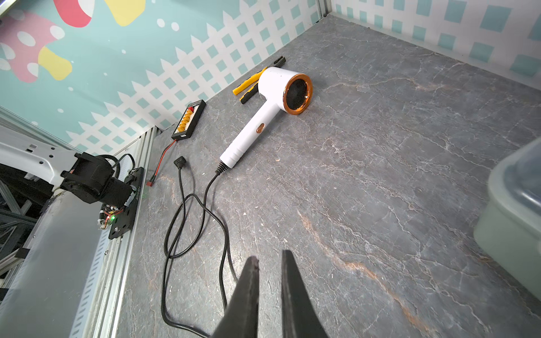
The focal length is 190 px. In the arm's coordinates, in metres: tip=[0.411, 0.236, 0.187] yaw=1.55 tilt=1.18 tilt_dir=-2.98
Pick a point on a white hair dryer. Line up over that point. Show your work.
White hair dryer: pixel (272, 96)
Where the gripper would land: (326, 304)
Gap right in the image: about -0.041 m
Gap up in the image: about 0.331 m
Image right, in the arm's axes = (cos(yaw), sin(yaw)) = (cos(1.55), sin(1.55)) = (0.021, 1.000)
Image up, in the arm's axes = (-sin(yaw), cos(yaw)) = (-1.000, 0.021)
Move = gap right * image right + gap up * image up = -0.041 * (0.021, 1.000) + 0.331 * (-1.000, 0.021) = (-0.332, -0.034) m
New position = tip + move = (0.411, 0.236) + (-0.332, -0.034) = (0.079, 0.202) m
Distance to move = sqrt((-0.332)^2 + (-0.034)^2) = 0.334 m
Lined up before moving (within 0.02 m)? 0.334 >= 0.02, so no
